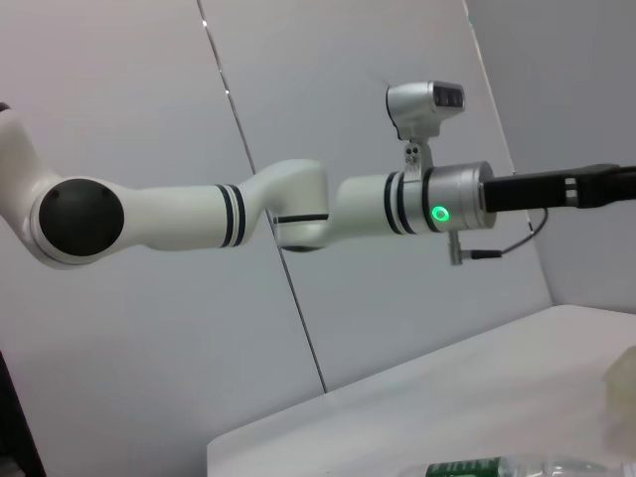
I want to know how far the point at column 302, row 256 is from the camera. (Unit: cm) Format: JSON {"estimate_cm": 91.9}
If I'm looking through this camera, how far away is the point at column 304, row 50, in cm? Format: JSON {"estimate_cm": 90.6}
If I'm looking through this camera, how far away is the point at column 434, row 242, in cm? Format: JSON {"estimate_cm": 96.0}
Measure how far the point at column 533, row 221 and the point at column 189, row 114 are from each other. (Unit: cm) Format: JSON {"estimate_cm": 56.7}
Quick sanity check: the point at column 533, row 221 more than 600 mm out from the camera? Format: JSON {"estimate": true}
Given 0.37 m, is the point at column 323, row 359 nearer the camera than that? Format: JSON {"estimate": false}
